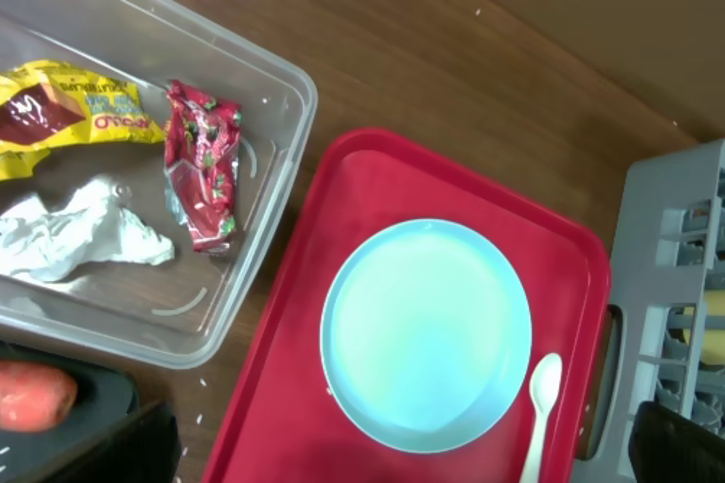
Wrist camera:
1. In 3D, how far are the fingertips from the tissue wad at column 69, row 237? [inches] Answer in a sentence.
The gap between the jaw tips and the tissue wad at column 69, row 237 is about 11.2 inches.
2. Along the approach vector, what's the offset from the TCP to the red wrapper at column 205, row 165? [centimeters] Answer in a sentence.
The approach depth from the fingertips to the red wrapper at column 205, row 165 is about 25.1 centimeters.
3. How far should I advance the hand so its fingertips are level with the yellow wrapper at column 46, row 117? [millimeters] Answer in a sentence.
The forward distance from the fingertips along the approach axis to the yellow wrapper at column 46, row 117 is 206 millimeters.
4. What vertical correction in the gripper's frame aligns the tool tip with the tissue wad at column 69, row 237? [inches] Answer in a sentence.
The gripper's vertical error to the tissue wad at column 69, row 237, expressed in its own frame, is 1.6 inches down.
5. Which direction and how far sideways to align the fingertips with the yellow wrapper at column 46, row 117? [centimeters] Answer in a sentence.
Seen from the wrist camera, the yellow wrapper at column 46, row 117 is offset from the fingertips by 21.1 centimeters left.
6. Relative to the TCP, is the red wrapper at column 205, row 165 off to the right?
no
